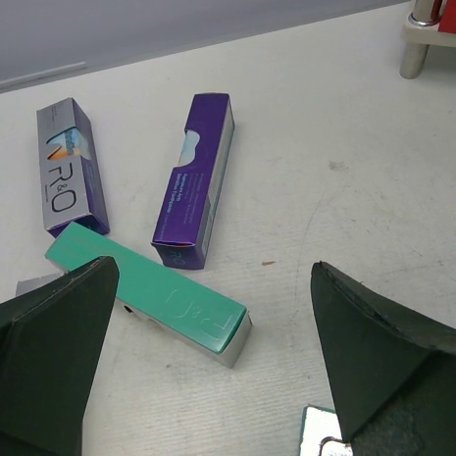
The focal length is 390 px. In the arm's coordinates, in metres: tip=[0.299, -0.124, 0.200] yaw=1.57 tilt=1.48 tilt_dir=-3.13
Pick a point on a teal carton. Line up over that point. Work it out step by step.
Teal carton: at (154, 294)
Where the gripper would land: (256, 378)
Error right in the image ≈ -0.072 m
Error up in the image ≈ 0.052 m
Image right, in the arm's axes = (cos(yaw), sin(yaw)) = (cos(1.57), sin(1.57)) = (0.001, 1.000)
Image up, in the arm's axes = (-sin(yaw), cos(yaw)) = (-1.000, 0.001)
Move = error right × image right + error up × image up = -0.072 × (0.001, 1.000) + 0.052 × (-1.000, 0.001) = (-0.052, -0.072) m
New position = tip + move = (0.299, -0.124) + (-0.052, -0.072) = (0.247, -0.196) m
Distance to move = √((-0.052)² + (-0.072)²) = 0.089 m
Lined up already (within 0.02 m)? 0.089 ≥ 0.02, so no
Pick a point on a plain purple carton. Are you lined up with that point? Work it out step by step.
Plain purple carton: at (198, 181)
Where the gripper would land: (256, 378)
Error right in the image ≈ -0.043 m
Error up in the image ≈ 0.161 m
Image right, in the arm's axes = (cos(yaw), sin(yaw)) = (cos(1.57), sin(1.57)) = (0.001, 1.000)
Image up, in the arm's axes = (-sin(yaw), cos(yaw)) = (-1.000, 0.001)
Move = error right × image right + error up × image up = -0.043 × (0.001, 1.000) + 0.161 × (-1.000, 0.001) = (-0.161, -0.043) m
New position = tip + move = (0.299, -0.124) + (-0.161, -0.043) = (0.138, -0.167) m
Distance to move = √((-0.161)² + (-0.043)²) = 0.167 m
Lined up (within 0.02 m)? 0.167 ≥ 0.02, so no
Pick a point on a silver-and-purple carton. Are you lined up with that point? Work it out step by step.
Silver-and-purple carton: at (66, 167)
Where the gripper would land: (256, 378)
Error right in the image ≈ -0.189 m
Error up in the image ≈ 0.205 m
Image right, in the arm's axes = (cos(yaw), sin(yaw)) = (cos(1.57), sin(1.57)) = (0.001, 1.000)
Image up, in the arm's axes = (-sin(yaw), cos(yaw)) = (-1.000, 0.001)
Move = error right × image right + error up × image up = -0.189 × (0.001, 1.000) + 0.205 × (-1.000, 0.001) = (-0.205, -0.189) m
New position = tip + move = (0.299, -0.124) + (-0.205, -0.189) = (0.094, -0.313) m
Distance to move = √((-0.205)² + (-0.189)²) = 0.279 m
Lined up (within 0.02 m)? 0.279 ≥ 0.02, so no
